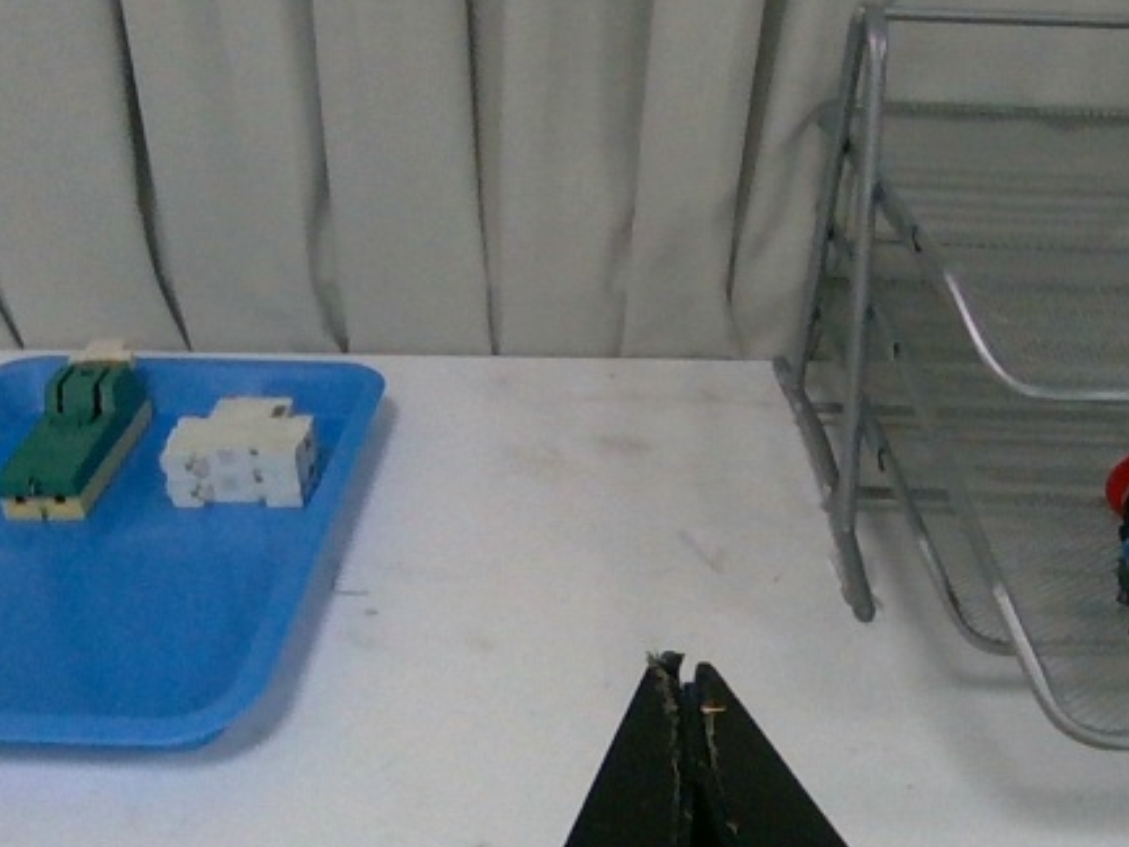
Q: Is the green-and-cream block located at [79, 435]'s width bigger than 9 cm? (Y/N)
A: N.
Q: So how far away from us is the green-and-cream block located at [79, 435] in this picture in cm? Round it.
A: From the lens, the green-and-cream block located at [79, 435] is about 60 cm away.
